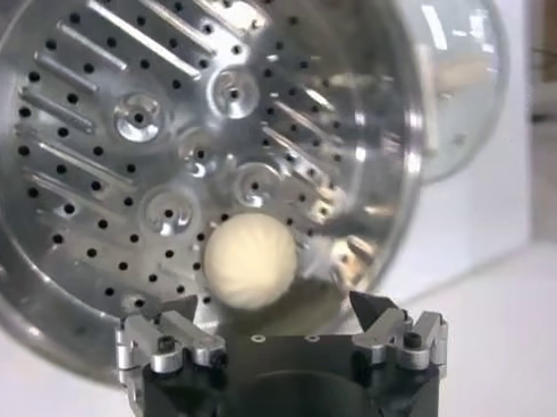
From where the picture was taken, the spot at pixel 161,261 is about 28.9 centimetres away.
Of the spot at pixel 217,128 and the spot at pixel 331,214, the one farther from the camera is the spot at pixel 331,214.
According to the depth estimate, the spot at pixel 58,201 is 25.5 centimetres from the camera.
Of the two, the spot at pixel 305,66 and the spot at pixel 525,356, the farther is the spot at pixel 525,356.
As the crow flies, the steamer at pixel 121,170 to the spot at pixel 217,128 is 7.7 centimetres.
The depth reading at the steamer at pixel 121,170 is 26.6 centimetres.
